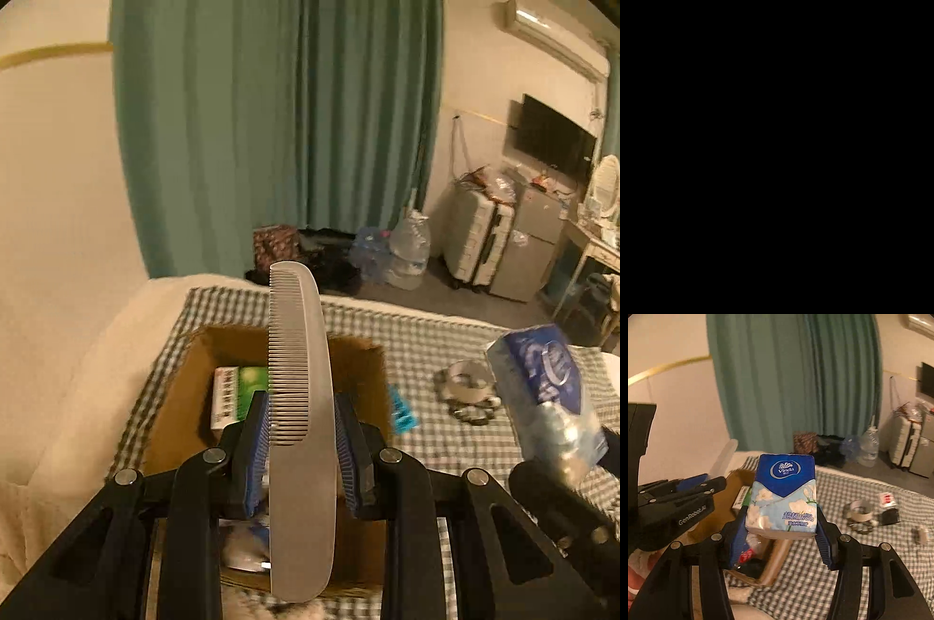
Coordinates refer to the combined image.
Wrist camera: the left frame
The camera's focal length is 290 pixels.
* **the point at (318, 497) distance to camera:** 8.9 cm
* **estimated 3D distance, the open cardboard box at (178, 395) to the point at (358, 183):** 194.2 cm
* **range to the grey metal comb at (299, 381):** 11.5 cm
